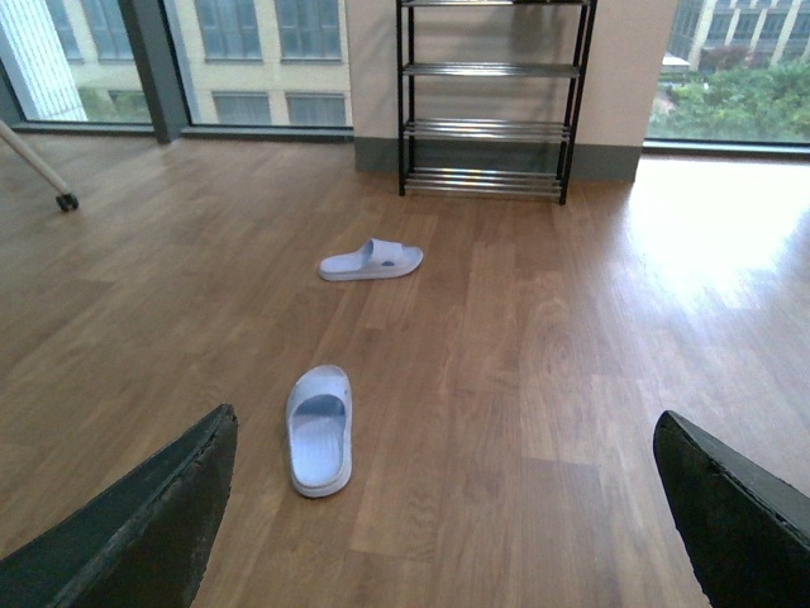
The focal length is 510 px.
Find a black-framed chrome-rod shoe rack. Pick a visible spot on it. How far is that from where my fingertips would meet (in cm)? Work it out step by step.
Where the fingertips would meet: pixel (444, 423), depth ~ 10.0 cm
Black-framed chrome-rod shoe rack: pixel (420, 174), depth ~ 172.8 cm
Forward = object depth - fingertip depth = 172.8 - 10.0 = 162.8 cm
Right of the fingertips ~ 4.5 cm
Down from the fingertips ~ -48.8 cm
Straight-line distance = sqrt(forward**2 + right**2 + down**2) = sqrt(162.8**2 + 4.5**2 + (-48.8)**2) = 170.0 cm
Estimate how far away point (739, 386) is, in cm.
83.9
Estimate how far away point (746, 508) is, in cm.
7.5
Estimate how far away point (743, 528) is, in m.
0.08
